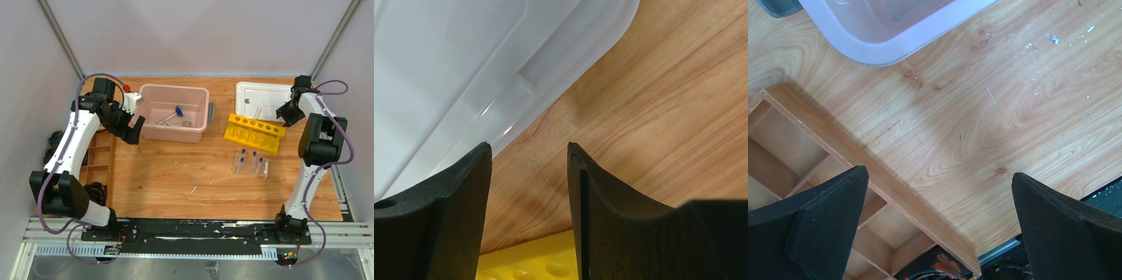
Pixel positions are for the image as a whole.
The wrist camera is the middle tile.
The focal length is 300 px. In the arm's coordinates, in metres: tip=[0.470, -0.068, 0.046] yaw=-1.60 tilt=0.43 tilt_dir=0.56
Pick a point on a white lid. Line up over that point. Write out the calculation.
White lid: at (401, 50)
Going straight down, the gripper lands at: (539, 130)
Gap right in the image ≈ -0.071 m
Gap up in the image ≈ 0.042 m
Image right, in the arm's axes = (cos(yaw), sin(yaw)) = (cos(-1.60), sin(-1.60)) = (-0.029, -1.000)
Image up, in the arm's axes = (-sin(yaw), cos(yaw)) = (1.000, -0.029)
Move = gap right × image right + gap up × image up = -0.071 × (-0.029, -1.000) + 0.042 × (1.000, -0.029) = (0.044, 0.070) m
New position = tip + move = (0.470, -0.068) + (0.044, 0.070) = (0.514, 0.002) m
Distance to move = √(0.044² + 0.070²) = 0.083 m
Lined up to begin with (within 0.02 m)? 0.083 ≥ 0.02, so no
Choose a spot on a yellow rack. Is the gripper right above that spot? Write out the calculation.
Yellow rack: at (527, 259)
Going straight down, the gripper lands at: (539, 130)
Gap right in the image ≈ -0.007 m
Gap up in the image ≈ -0.103 m
Image right, in the arm's axes = (cos(yaw), sin(yaw)) = (cos(-1.60), sin(-1.60)) = (-0.029, -1.000)
Image up, in the arm's axes = (-sin(yaw), cos(yaw)) = (1.000, -0.029)
Move = gap right × image right + gap up × image up = -0.007 × (-0.029, -1.000) + (-0.103) × (1.000, -0.029) = (-0.103, 0.010) m
New position = tip + move = (0.470, -0.068) + (-0.103, 0.010) = (0.367, -0.058) m
Distance to move = √((-0.103)² + 0.010²) = 0.103 m
Lined up (within 0.02 m)? 0.103 ≥ 0.02, so no
